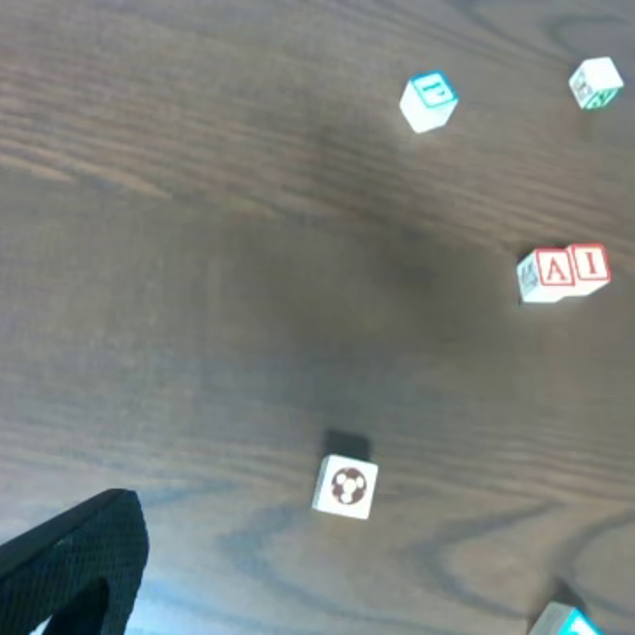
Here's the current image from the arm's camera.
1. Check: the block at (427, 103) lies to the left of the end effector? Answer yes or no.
no
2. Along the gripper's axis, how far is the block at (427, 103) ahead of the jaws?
0.388 m
